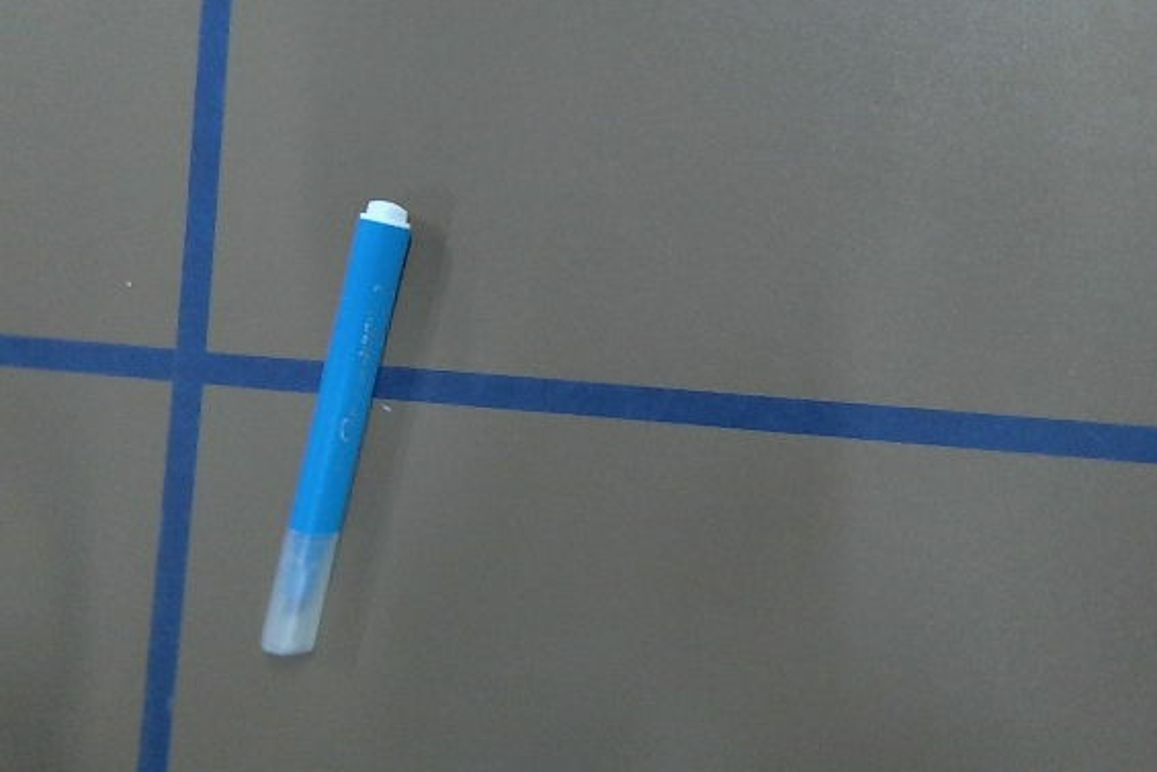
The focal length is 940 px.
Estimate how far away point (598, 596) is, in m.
0.273
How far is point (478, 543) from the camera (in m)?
0.278
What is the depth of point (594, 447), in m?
0.275
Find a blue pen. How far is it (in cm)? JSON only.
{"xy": [379, 248], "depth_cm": 27.4}
